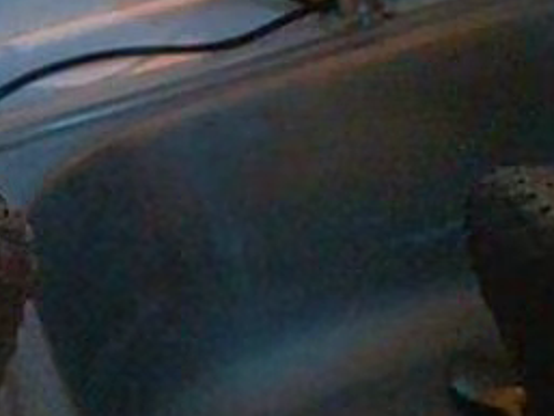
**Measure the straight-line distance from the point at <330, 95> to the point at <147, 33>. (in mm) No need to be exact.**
119

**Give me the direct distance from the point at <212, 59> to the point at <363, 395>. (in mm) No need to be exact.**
204

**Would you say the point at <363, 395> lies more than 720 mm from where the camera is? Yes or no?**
no

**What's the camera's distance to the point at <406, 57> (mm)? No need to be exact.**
486

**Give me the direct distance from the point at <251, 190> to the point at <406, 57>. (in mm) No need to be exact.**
115

